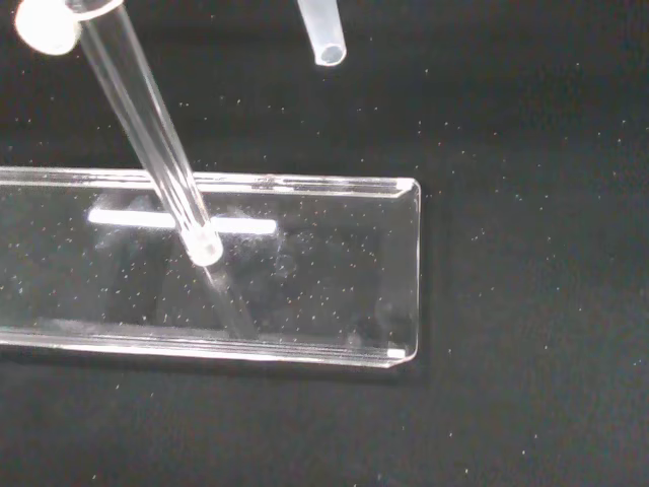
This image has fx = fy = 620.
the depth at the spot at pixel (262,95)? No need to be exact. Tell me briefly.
In camera coordinates, the spot at pixel (262,95) has a depth of 36 cm.
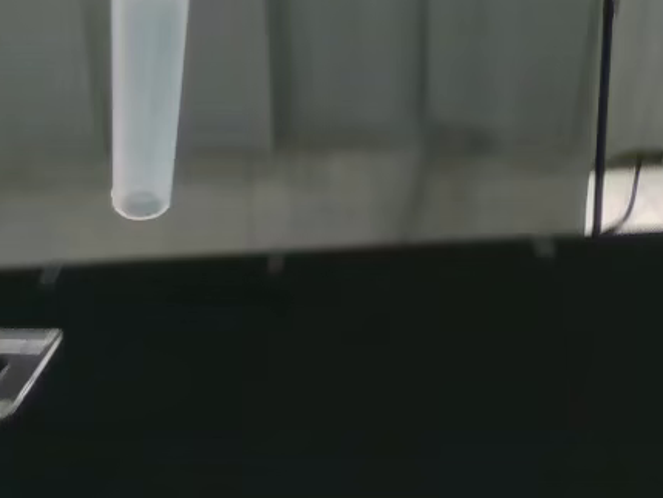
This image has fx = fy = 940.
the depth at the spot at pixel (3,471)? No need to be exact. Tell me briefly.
In camera coordinates, the spot at pixel (3,471) has a depth of 77 cm.
